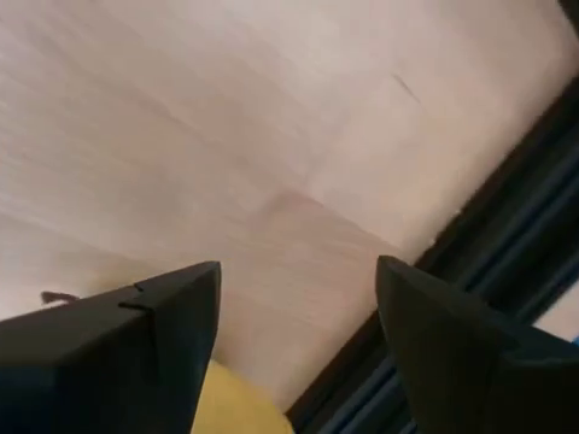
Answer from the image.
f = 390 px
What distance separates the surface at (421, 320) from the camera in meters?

0.076

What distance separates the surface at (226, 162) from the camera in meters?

0.122

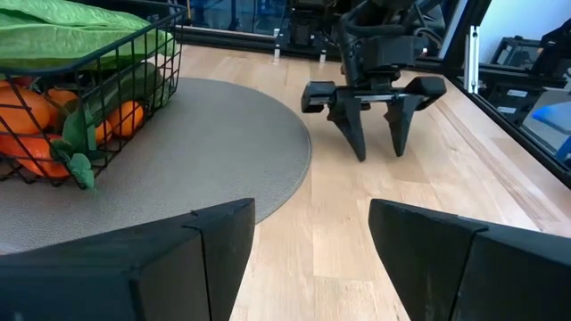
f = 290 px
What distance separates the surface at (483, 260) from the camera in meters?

0.060

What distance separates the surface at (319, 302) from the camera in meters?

0.222

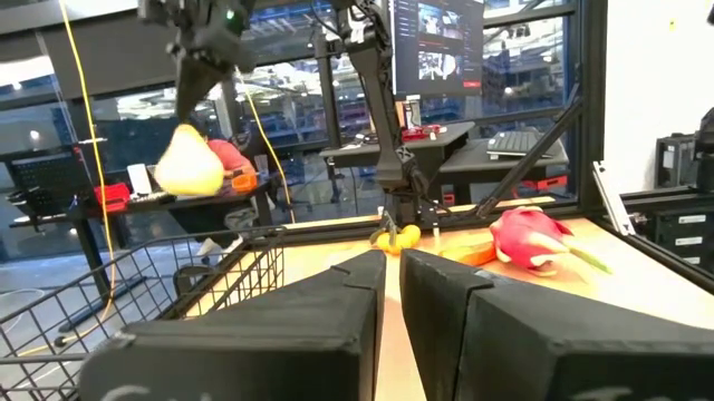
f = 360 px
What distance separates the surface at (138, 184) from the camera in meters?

2.714

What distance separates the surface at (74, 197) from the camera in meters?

2.482

